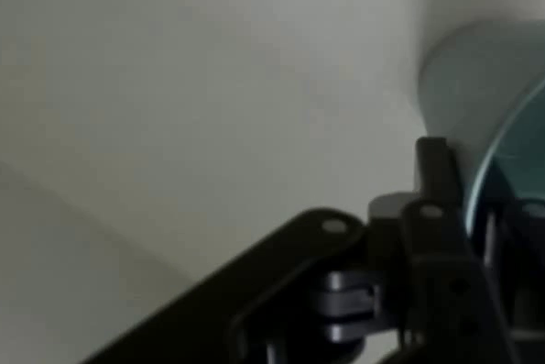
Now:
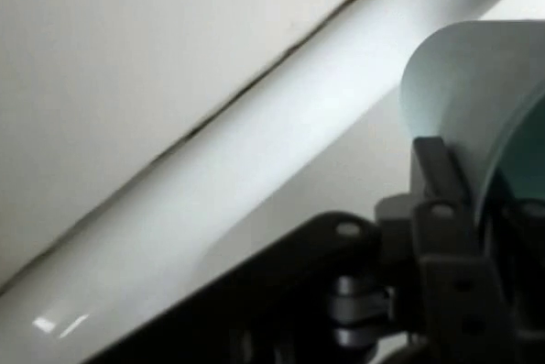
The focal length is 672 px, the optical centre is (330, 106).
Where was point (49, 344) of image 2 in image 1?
out of view
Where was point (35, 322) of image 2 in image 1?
hidden
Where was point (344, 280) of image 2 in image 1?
on the gripper
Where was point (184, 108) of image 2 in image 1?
out of view
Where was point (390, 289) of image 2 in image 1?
on the gripper
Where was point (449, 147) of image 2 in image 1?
on the gripper
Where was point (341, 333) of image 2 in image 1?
on the gripper
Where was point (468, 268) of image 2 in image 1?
on the gripper
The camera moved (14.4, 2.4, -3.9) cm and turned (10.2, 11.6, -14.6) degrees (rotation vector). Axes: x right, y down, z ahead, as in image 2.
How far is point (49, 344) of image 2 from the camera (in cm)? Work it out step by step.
Match in image 1: out of view, so can't triangulate
Depth by eye ≈ 31.0 cm
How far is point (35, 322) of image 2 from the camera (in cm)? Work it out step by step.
Match in image 1: hidden, so can't triangulate
Depth by eye ≈ 30.9 cm
